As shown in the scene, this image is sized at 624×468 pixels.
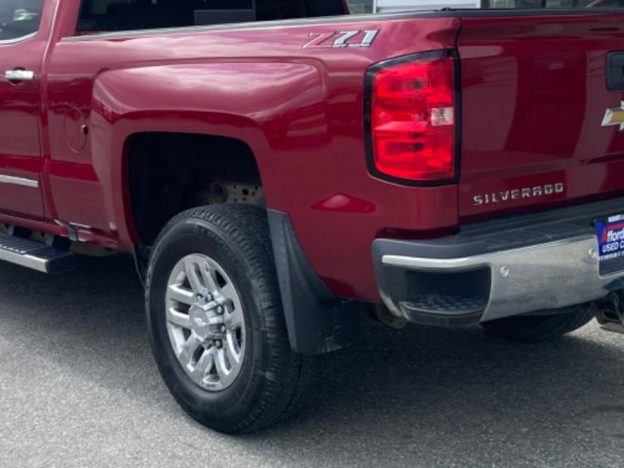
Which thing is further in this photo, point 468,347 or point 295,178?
point 468,347

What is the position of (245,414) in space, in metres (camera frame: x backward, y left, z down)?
(-3.85, 0.24, 0.66)

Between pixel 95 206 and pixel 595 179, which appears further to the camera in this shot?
pixel 95 206

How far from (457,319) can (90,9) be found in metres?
2.45

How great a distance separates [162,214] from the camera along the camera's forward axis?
4507 mm

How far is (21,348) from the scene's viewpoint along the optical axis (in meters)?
4.98

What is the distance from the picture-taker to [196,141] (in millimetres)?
4243

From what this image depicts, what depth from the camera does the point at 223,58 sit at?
3.76 metres

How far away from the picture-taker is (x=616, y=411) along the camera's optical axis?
14.2ft

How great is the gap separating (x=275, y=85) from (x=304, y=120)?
189 millimetres

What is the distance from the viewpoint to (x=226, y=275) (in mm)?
3847

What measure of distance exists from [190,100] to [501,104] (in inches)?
46.8

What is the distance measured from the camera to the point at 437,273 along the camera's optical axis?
10.5 feet

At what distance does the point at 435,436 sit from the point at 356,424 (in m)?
0.31

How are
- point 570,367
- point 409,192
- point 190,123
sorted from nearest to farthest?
point 409,192
point 190,123
point 570,367

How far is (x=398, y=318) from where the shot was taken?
12.8 ft

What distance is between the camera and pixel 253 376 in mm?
3762

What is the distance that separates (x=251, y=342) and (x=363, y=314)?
18.2 inches

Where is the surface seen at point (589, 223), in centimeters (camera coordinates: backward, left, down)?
(-357, -93, -4)

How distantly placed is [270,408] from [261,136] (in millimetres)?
991

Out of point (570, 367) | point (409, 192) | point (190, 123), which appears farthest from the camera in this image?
point (570, 367)

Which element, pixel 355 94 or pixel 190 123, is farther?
pixel 190 123

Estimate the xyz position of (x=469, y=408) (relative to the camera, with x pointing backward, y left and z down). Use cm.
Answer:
(-434, -64, 71)
